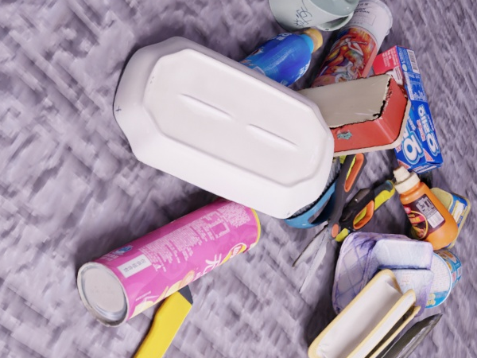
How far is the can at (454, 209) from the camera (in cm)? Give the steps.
Endpoints: (447, 191), (425, 240)
Physical size ≈ 9.5 cm
Apparent size = √((447 - 425)² + (240 - 191)²) = 54 px
Focal length ≈ 730 px
Distance from the camera = focal length × physical size / apparent size = 730 × 9.5 / 54 = 128.4 cm
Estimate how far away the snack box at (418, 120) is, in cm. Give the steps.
Endpoints: (391, 47), (424, 173)
Physical size ≈ 21.5 cm
Apparent size = √((424 - 391)² + (173 - 47)²) = 130 px
Distance from the camera = focal length × physical size / apparent size = 730 × 21.5 / 130 = 120.7 cm
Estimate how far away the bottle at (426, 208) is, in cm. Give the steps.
Endpoints: (393, 171), (452, 244)
Physical size ≈ 15.3 cm
Apparent size = √((452 - 393)² + (244 - 171)²) = 94 px
Distance from the camera = focal length × physical size / apparent size = 730 × 15.3 / 94 = 118.8 cm
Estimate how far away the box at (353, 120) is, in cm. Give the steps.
Endpoints: (299, 91), (402, 137)
Physical size ≈ 15.1 cm
Apparent size = √((402 - 299)² + (137 - 91)²) = 113 px
Distance from the camera = focal length × physical size / apparent size = 730 × 15.1 / 113 = 97.5 cm
